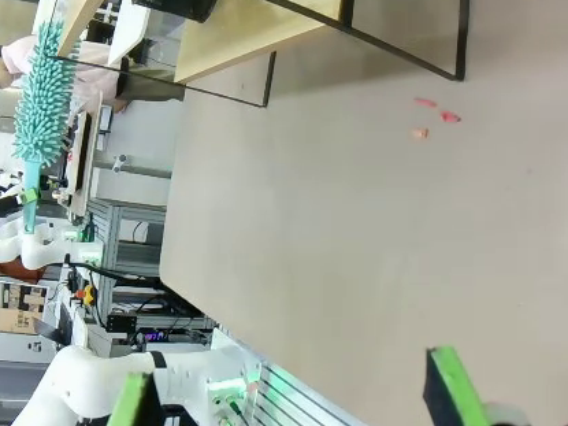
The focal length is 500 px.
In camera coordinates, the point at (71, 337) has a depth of 248 centimeters.
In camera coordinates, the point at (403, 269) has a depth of 50 centimeters.
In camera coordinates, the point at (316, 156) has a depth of 66 centimeters.
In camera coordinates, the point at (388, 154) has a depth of 55 centimeters.
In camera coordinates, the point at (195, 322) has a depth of 256 centimeters.
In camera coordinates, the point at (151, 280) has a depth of 252 centimeters.
